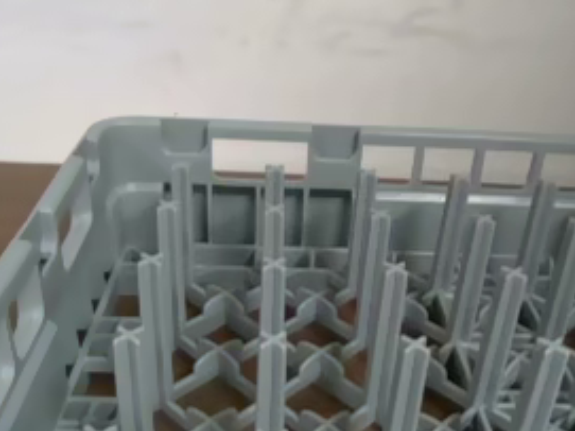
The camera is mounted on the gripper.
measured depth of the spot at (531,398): 0.27m
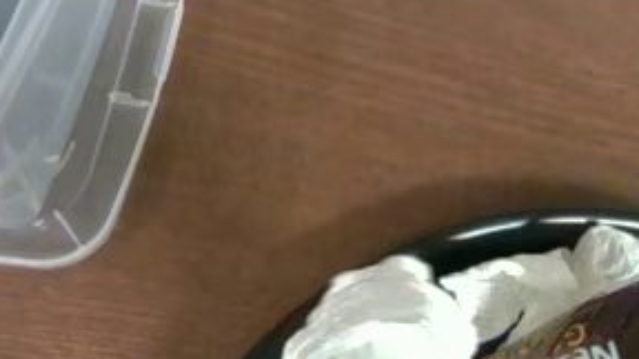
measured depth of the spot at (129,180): 0.29m
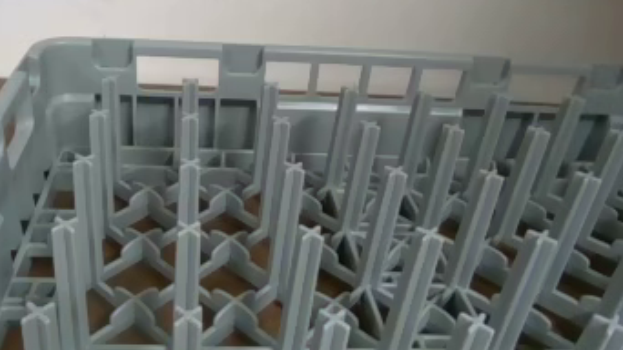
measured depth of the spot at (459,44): 0.64m
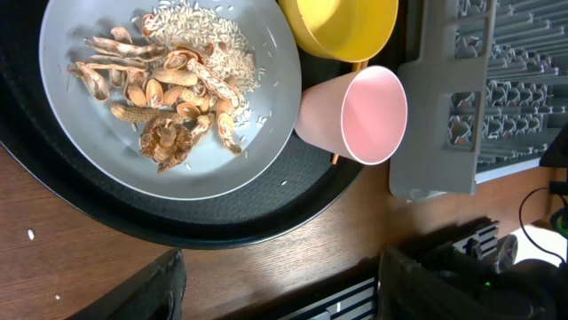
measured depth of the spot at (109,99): 0.20m
